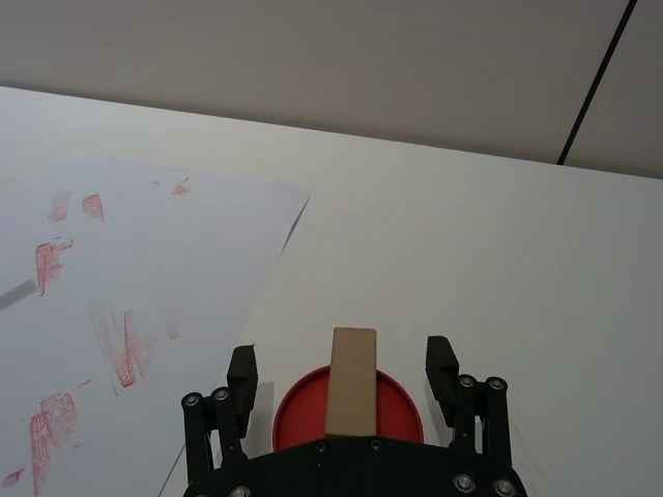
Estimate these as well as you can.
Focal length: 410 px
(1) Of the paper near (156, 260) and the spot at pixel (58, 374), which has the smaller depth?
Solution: spot at pixel (58, 374)
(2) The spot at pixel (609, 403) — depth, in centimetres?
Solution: 19.2
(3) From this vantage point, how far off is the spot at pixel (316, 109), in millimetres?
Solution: 359
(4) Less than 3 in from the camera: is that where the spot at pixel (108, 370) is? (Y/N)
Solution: N
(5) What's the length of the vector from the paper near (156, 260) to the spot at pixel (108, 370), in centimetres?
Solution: 7.4
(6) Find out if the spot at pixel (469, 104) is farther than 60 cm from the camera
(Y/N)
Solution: N
